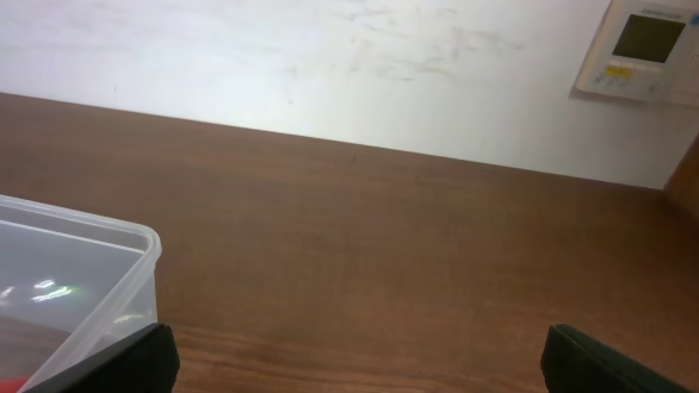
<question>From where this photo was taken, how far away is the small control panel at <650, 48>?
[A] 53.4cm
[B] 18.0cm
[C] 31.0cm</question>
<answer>A</answer>
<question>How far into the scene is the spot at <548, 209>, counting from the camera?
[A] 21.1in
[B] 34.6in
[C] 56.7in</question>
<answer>A</answer>
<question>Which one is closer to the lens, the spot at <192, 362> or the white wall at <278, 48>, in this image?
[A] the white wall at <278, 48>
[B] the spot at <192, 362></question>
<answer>B</answer>
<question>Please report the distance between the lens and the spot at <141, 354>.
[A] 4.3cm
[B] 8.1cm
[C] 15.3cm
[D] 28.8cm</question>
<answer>B</answer>
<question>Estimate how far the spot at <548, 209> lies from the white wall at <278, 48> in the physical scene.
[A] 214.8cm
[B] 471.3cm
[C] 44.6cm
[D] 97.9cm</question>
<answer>C</answer>
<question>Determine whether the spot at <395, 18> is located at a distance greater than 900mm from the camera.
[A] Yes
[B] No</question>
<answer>B</answer>
